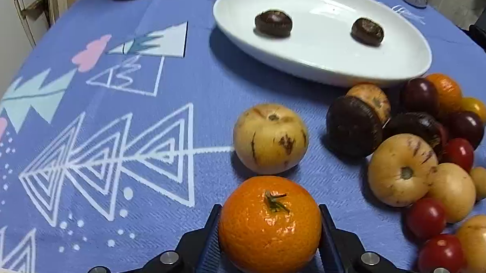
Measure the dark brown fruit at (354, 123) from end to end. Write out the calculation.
Real span: about 4.0 cm
Edge pixels: (354, 96), (354, 157)
Span in pixels = 157 - 96 = 61 px
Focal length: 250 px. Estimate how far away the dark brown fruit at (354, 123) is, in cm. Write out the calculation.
Depth = focal length * real span / span in pixels = 250 * 4.0 / 61 = 16.4 cm
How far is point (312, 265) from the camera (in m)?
0.126
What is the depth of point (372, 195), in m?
0.155
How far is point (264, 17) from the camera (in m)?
0.239
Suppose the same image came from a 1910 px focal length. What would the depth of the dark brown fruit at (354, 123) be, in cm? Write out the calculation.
Depth = focal length * real span / span in pixels = 1910 * 4.0 / 61 = 125.2 cm
